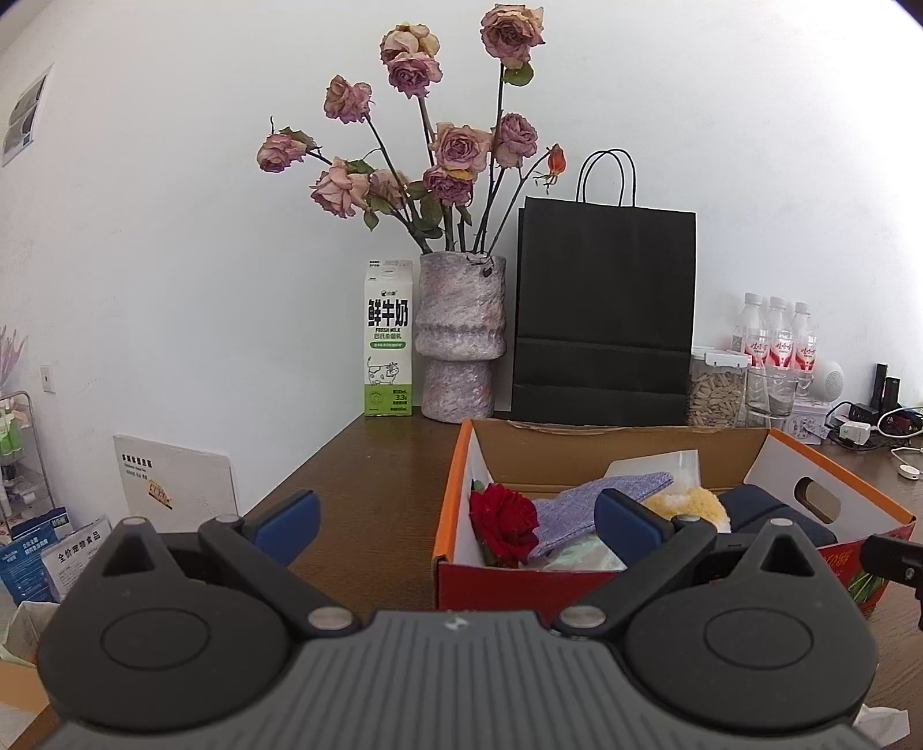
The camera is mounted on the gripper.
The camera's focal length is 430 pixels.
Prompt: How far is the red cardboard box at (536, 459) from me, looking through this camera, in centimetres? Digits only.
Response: 39.8

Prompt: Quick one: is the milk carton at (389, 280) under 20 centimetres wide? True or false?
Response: true

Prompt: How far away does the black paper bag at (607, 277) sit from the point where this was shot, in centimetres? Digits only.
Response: 56.1

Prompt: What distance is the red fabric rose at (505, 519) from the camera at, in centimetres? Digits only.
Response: 26.2

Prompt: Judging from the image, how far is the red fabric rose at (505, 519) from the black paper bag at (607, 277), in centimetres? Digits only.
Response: 41.9

